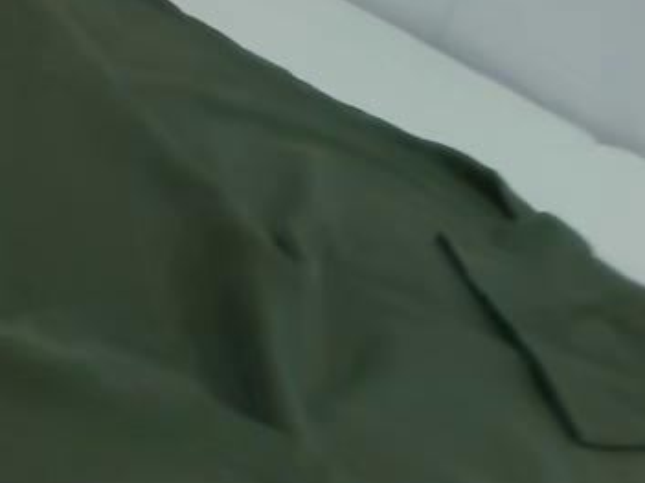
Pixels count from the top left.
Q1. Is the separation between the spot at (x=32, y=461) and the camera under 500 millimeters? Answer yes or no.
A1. yes

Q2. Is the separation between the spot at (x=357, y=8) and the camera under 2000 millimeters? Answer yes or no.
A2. yes

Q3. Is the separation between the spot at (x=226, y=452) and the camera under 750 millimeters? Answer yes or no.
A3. yes

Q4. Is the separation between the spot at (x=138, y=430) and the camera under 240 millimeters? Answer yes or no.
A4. no

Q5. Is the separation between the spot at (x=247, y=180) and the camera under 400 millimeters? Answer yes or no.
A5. no

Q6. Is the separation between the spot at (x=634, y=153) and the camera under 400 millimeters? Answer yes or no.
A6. no

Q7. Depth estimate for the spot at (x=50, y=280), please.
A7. The image puts the spot at (x=50, y=280) at a depth of 407 millimeters.

